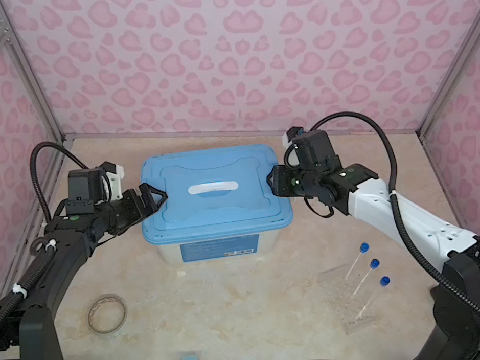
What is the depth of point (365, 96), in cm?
116.7
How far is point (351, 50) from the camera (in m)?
1.045
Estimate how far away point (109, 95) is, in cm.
115.1
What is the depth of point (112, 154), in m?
1.195
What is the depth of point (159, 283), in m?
0.920
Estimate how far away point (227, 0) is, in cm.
94.3
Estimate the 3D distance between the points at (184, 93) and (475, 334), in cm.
90.8
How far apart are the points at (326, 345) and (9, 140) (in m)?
0.934
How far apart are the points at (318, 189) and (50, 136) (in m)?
0.923
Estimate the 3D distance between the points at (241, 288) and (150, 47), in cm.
66.6
